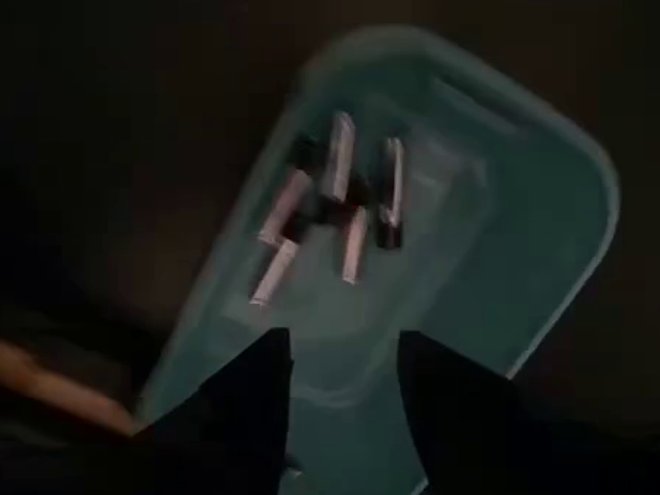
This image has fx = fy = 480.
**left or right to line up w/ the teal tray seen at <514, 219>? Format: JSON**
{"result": "right"}

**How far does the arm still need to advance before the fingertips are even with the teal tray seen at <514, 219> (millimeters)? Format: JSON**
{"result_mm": 82}

